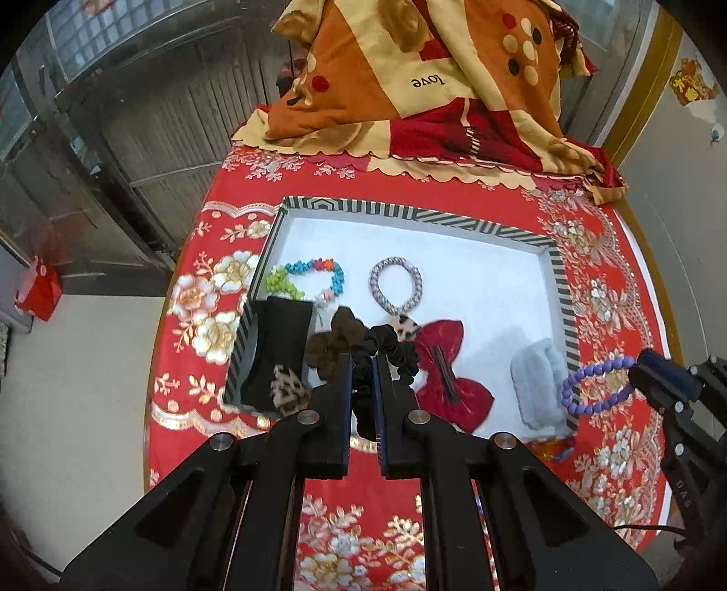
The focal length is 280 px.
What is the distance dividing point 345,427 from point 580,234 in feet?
1.51

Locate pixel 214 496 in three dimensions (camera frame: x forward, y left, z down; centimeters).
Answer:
(4.4, 3.2, 4.5)

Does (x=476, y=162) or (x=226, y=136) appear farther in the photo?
(x=226, y=136)

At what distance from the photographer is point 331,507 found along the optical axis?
0.644 ft

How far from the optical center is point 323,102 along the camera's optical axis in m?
0.37

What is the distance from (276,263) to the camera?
0.955 feet

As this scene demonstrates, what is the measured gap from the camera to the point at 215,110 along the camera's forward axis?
54.3 centimetres

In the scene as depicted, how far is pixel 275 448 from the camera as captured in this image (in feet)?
0.21

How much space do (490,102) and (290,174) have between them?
0.35m

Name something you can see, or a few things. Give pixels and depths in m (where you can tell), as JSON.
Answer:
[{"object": "black pouch", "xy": [277, 350], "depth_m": 0.223}, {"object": "silver bracelet", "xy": [395, 287]}, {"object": "folded blanket", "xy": [432, 82], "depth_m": 0.355}, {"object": "brown scrunchie", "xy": [332, 343], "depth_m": 0.215}, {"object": "striped tray", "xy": [409, 214], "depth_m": 0.294}, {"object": "black scrunchie", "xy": [386, 348]}]

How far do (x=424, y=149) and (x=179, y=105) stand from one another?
0.66 metres

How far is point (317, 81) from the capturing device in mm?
348

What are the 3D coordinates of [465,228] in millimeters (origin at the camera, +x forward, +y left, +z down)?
(298, -120, -78)

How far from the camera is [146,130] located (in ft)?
1.76

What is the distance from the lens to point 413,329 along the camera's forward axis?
23.1cm

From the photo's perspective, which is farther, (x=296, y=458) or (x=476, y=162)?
(x=476, y=162)

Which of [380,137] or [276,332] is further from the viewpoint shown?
[380,137]

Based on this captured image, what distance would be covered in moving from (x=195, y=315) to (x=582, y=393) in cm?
44.8
